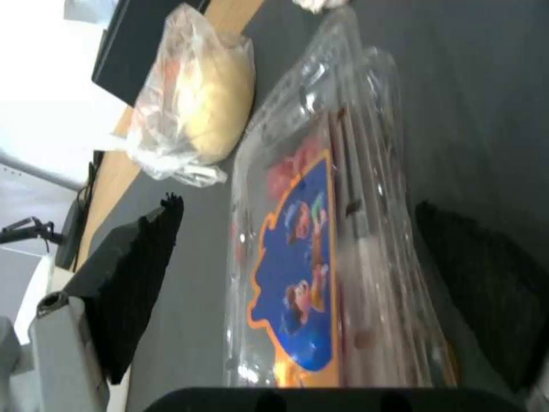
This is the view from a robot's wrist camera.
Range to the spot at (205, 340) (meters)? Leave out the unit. 0.211
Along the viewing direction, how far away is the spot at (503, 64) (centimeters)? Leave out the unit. 12.1
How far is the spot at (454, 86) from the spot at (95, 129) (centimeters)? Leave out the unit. 83.0
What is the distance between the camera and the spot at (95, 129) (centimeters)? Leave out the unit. 73.2
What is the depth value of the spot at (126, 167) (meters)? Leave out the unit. 0.533
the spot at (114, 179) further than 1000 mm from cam Nope.
